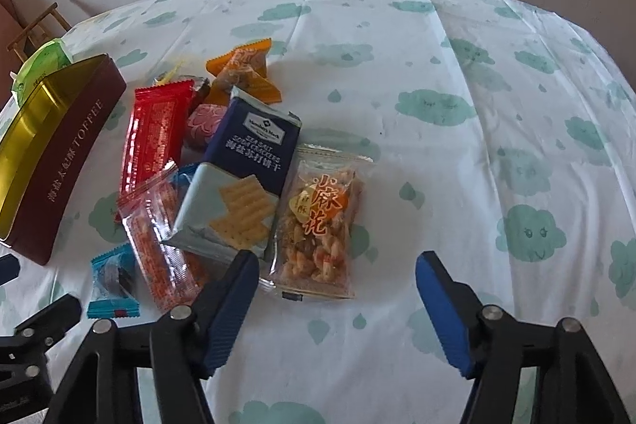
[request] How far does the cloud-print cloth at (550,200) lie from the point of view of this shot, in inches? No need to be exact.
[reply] The cloud-print cloth at (550,200) sits about 7 in away.
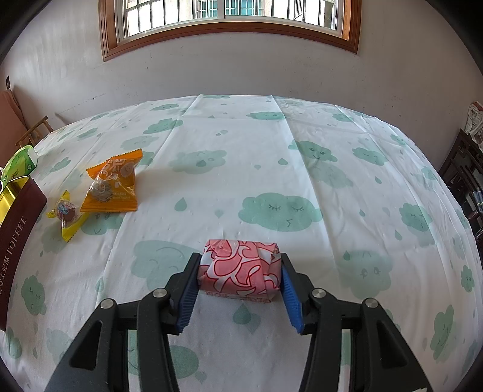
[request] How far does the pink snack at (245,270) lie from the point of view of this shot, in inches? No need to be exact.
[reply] The pink snack at (245,270) sits about 4 in away.
